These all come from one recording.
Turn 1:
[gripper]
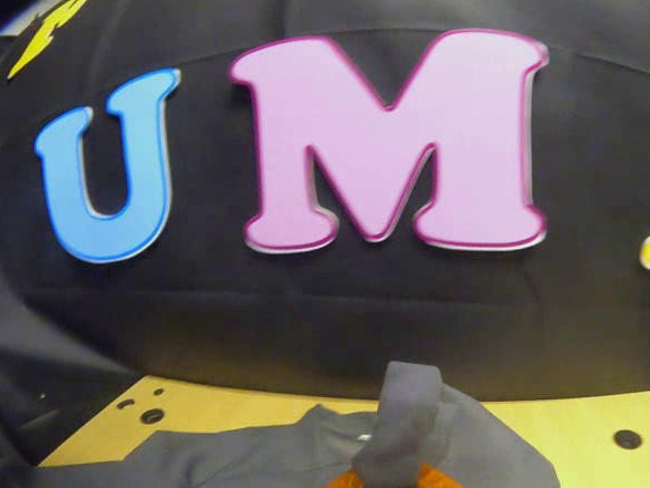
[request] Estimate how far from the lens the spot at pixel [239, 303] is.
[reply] Roughly 489 millimetres.
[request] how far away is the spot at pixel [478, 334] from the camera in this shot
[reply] Approximately 437 millimetres.
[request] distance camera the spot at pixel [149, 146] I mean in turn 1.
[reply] Roughly 422 millimetres from the viewpoint.
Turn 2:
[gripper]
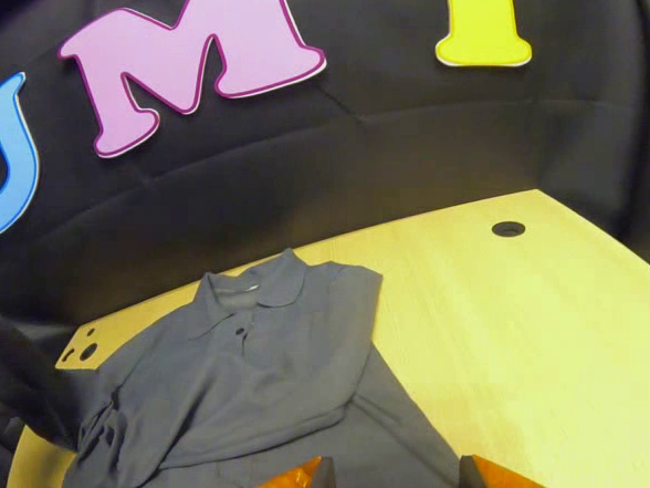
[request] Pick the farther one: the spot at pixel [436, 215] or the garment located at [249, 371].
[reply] It's the spot at pixel [436, 215].
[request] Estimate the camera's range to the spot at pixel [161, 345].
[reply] Close to 506 millimetres.
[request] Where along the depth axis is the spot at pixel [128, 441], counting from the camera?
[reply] I'd say 313 millimetres.
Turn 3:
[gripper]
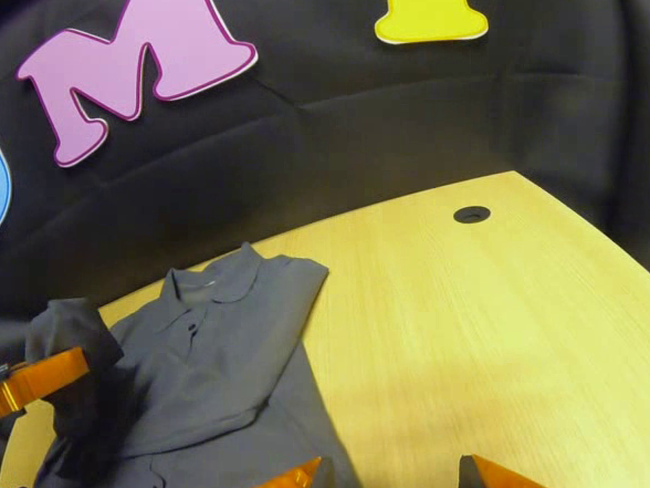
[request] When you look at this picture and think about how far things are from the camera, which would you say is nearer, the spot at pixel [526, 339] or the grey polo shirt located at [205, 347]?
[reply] The spot at pixel [526, 339] sits closer.
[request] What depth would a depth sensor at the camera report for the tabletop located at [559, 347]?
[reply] The camera is 233 millimetres from the tabletop located at [559, 347].
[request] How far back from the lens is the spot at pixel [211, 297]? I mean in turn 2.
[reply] I'd say 565 millimetres.
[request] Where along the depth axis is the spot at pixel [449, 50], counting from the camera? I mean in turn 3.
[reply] The depth is 422 millimetres.
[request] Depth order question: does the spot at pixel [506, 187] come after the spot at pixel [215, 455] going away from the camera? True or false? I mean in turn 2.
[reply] True
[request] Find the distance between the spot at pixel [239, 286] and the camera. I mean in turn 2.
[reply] Around 585 millimetres.
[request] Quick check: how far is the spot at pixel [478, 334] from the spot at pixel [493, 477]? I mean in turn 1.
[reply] It comes to 354 millimetres.
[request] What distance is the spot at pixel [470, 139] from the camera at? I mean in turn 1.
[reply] The spot at pixel [470, 139] sits about 354 millimetres away.
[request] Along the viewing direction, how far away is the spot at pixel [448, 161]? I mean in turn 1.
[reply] The spot at pixel [448, 161] sits about 367 millimetres away.
